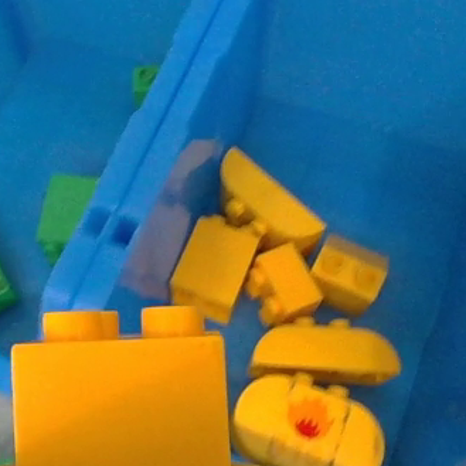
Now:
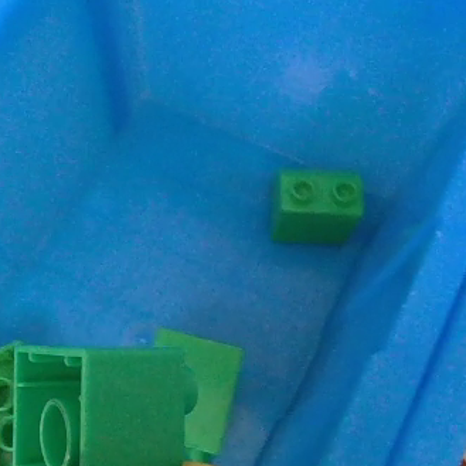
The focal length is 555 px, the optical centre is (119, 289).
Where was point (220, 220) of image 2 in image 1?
[101, 112]
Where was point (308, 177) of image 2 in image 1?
[147, 66]
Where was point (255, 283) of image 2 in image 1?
hidden
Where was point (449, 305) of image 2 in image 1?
[176, 85]
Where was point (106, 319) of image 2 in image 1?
[24, 188]
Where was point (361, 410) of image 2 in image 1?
[127, 140]
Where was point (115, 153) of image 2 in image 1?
[22, 76]
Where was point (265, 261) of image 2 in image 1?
hidden
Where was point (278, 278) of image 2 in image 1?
hidden
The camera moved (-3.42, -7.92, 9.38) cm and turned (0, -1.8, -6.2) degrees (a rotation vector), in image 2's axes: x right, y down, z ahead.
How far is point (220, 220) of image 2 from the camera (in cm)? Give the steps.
Match in image 1: (101, 112)
Lens distortion: small
Without the rotation = (101, 112) rotated by (0, 1.8, 6.2) degrees = (138, 112)
Shift in y = 112 - 220 = -108 px
Pixels from centre = 112 - 289 = -177 px
Depth = (focal length · move down - pixels from centre · move ahead) / shift = (555 · (-7.92) - (-177) · 9.38) / (-108) = (-4395.6 - (-1660.26)) / (-108) = -2735.34 / (-108) = 25.3 cm
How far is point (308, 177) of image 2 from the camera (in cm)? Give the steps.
Match in image 1: (147, 66)
Lens distortion: small
Without the rotation = (147, 66) rotated by (0, 1.8, 6.2) degrees = (188, 71)
Shift in x = 188 - 308 = -120 px
Pixels from centre = 188 - 119 = 69 px
Depth = (focal length · move right - pixels from centre · move ahead) / shift = (555 · (-3.42) - 69 · 9.38) / (-120) = (-1898.1 - 647.22) / (-120) = -2545.32 / (-120) = 21.2 cm
